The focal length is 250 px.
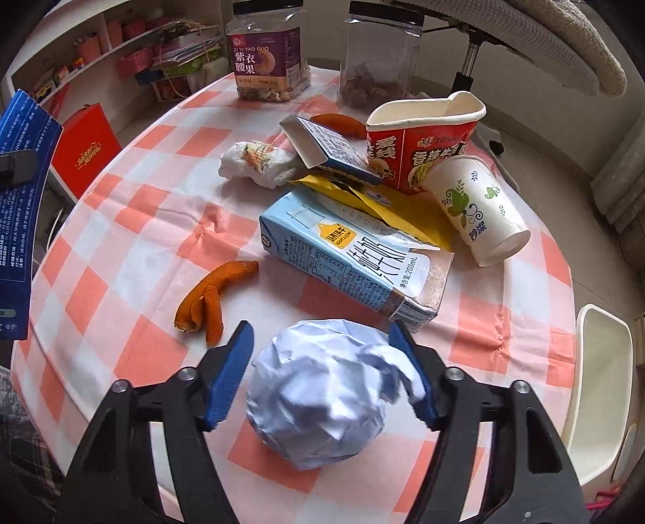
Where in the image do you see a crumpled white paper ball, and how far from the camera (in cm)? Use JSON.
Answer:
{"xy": [323, 395], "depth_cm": 7.2}

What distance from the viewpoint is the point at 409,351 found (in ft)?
0.291

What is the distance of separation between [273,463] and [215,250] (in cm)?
15.8

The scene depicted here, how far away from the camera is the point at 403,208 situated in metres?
0.195

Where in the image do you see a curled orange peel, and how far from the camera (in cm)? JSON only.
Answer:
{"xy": [210, 302], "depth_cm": 14.3}

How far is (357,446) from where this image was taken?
0.077 meters

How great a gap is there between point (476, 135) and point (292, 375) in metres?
0.726

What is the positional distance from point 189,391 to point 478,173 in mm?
223

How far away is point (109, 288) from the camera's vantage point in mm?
161

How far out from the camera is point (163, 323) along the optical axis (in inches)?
5.95

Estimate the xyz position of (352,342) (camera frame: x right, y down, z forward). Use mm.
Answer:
(12, 31, 93)

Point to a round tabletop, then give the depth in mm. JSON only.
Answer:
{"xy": [133, 250], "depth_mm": 179}

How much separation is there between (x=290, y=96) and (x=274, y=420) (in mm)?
367

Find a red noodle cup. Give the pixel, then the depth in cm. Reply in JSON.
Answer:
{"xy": [423, 145], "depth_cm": 15.5}

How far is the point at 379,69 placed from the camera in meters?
0.233

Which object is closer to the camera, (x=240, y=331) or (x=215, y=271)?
(x=240, y=331)

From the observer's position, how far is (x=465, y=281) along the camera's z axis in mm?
172

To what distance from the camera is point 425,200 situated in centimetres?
20.0

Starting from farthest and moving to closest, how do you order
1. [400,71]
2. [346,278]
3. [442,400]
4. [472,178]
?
[400,71]
[472,178]
[346,278]
[442,400]

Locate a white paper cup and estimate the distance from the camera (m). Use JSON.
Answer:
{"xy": [480, 210], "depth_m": 0.150}

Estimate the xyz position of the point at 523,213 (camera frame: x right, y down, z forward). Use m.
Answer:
(0.226, -0.057, 0.208)

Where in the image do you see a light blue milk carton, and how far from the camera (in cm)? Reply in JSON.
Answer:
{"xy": [351, 258], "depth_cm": 13.8}

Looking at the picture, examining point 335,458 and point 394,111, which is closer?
point 335,458
